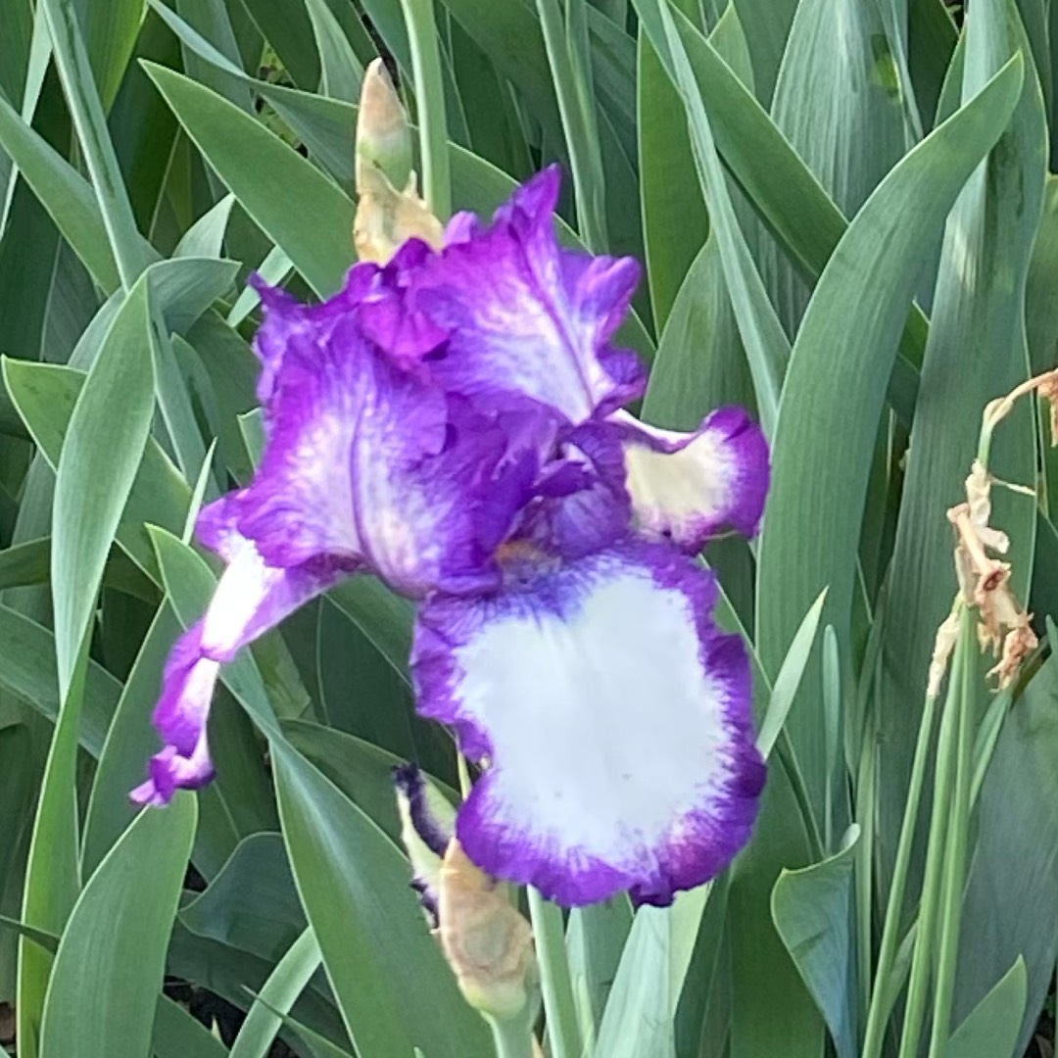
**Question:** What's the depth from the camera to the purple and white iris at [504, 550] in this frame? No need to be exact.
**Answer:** Close to 43 cm.

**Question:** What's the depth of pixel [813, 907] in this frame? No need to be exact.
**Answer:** Close to 54 cm.

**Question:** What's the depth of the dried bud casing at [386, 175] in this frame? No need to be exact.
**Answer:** Close to 47 cm.

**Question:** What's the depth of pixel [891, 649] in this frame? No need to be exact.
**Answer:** Close to 67 cm.

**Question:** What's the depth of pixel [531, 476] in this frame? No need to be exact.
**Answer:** Close to 42 cm.

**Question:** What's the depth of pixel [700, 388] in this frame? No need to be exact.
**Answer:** Close to 69 cm.

